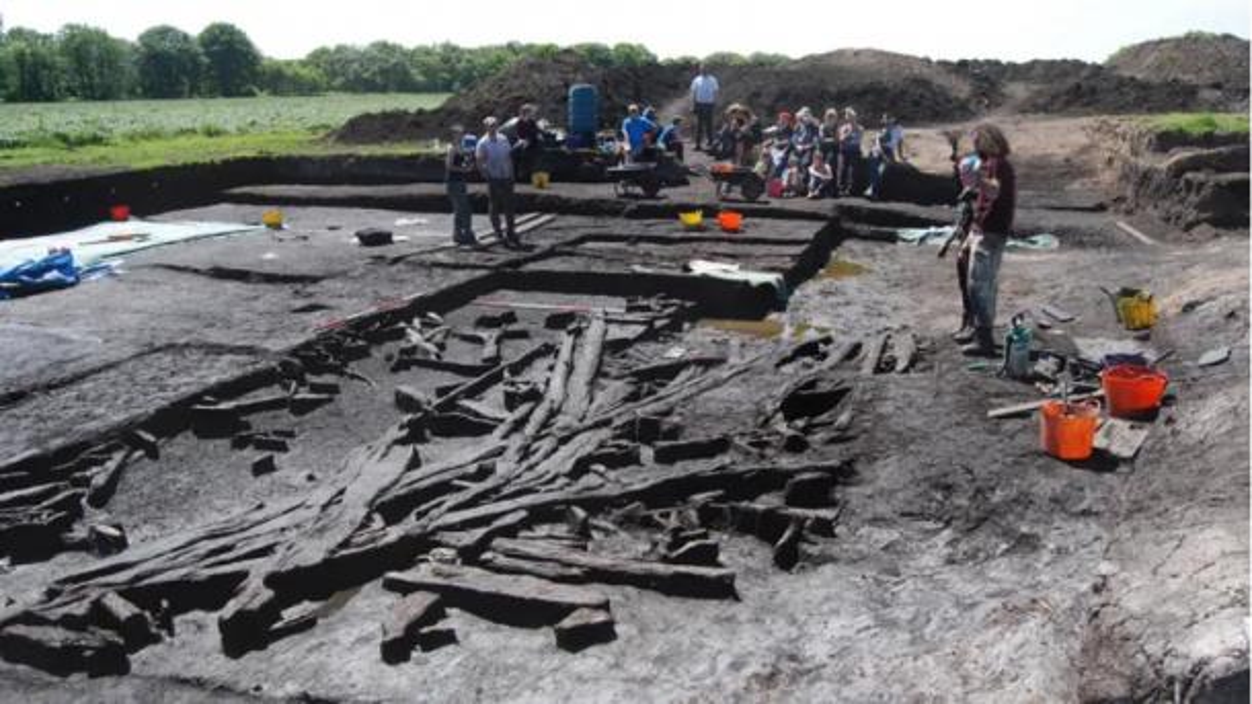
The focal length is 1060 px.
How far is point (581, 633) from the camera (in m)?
5.47
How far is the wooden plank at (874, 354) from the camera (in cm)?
1013.3
